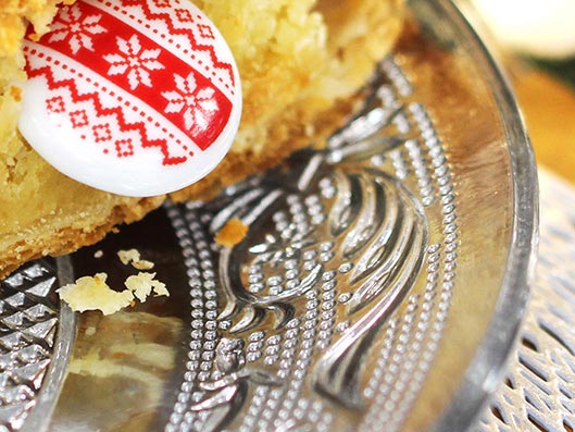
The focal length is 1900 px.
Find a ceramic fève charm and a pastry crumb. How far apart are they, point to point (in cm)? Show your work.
Ceramic fève charm: at (130, 90), depth ≈ 21.5 cm
Pastry crumb: at (95, 295), depth ≈ 21.6 cm
Difference in the image plane ≈ 2.4 cm
Depth difference = 21.6 - 21.5 = 0.1 cm
Straight-line distance = √(difference in the image plane² + depth difference²) = √(2.4² + 0.1²) = 2.4 cm
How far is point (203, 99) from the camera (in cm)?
21.7
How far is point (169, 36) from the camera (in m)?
0.219
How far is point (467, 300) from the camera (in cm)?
19.8
